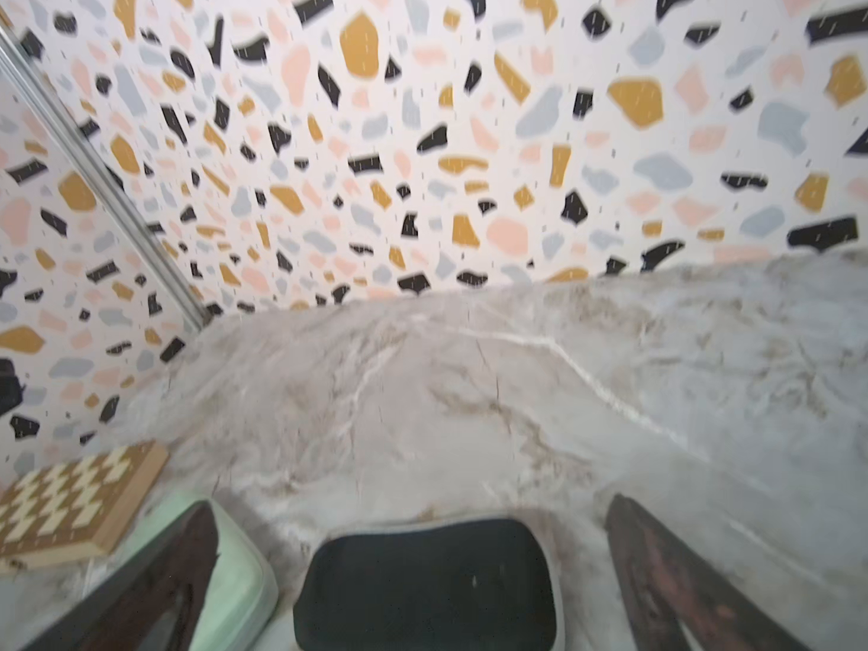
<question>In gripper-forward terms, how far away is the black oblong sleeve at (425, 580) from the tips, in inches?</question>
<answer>4</answer>
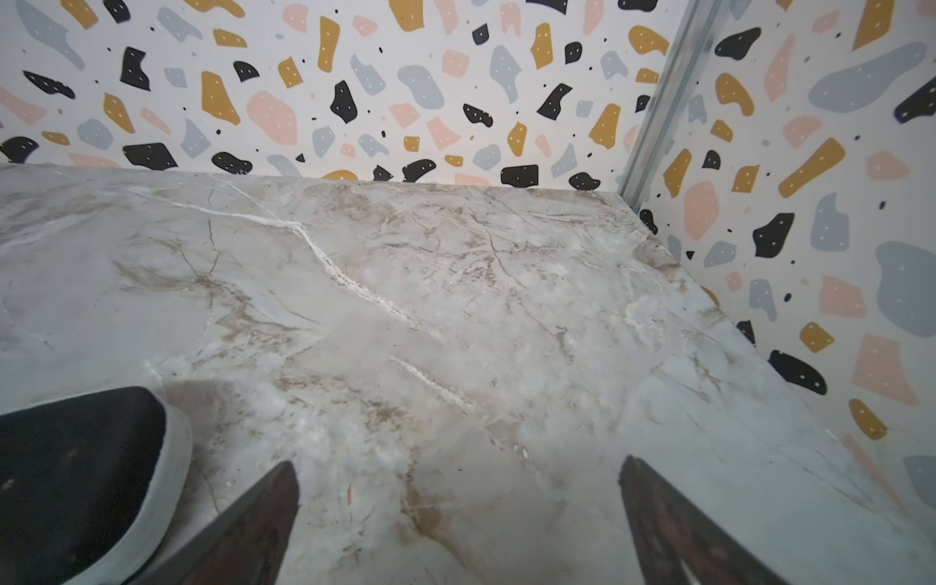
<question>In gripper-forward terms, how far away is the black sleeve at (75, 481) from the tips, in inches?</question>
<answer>1</answer>
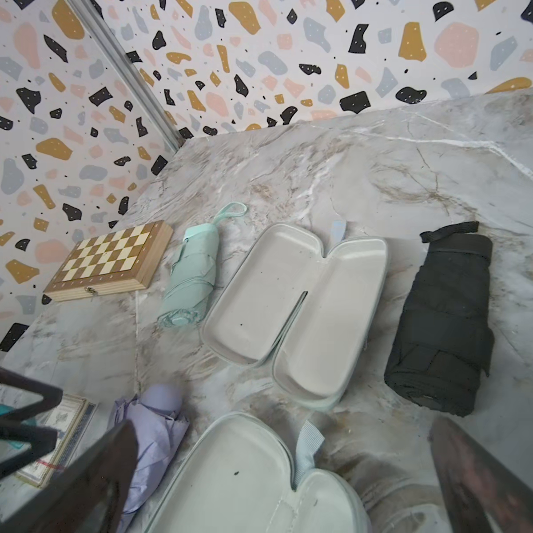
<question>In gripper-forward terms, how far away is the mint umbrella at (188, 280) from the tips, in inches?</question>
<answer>11</answer>
